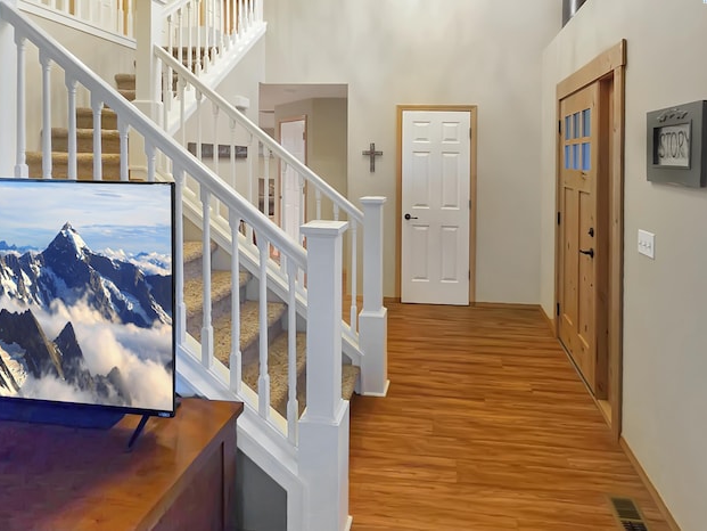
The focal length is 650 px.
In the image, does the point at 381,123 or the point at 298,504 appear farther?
the point at 381,123

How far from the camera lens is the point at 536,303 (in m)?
6.45

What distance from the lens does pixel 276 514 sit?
2345 mm

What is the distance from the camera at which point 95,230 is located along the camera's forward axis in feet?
6.22

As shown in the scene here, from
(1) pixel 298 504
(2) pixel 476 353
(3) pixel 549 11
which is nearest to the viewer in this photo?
(1) pixel 298 504

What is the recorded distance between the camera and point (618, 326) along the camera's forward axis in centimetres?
328

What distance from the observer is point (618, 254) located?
3289 mm

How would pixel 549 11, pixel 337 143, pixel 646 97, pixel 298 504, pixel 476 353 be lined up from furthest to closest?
pixel 337 143
pixel 549 11
pixel 476 353
pixel 646 97
pixel 298 504

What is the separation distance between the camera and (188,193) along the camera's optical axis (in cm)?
399

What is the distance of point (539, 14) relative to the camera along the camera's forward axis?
6.20 m

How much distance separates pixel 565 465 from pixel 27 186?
2.51m

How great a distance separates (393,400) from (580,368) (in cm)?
140

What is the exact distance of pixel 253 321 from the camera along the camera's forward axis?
11.2ft

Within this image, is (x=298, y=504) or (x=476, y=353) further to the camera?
(x=476, y=353)

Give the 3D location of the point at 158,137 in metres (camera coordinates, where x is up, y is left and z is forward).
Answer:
(0.44, 0.67, 2.26)

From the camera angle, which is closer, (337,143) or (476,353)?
(476,353)

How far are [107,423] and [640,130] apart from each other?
2538 mm

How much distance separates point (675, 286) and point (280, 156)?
2.41 metres

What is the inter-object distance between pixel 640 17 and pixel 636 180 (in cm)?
74

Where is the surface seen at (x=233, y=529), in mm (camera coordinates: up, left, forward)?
(-947, 429, 2342)

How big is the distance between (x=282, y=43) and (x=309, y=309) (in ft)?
16.5

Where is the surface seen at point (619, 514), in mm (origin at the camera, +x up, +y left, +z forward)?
(-987, -1057, 2579)

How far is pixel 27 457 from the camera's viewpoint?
6.08 feet
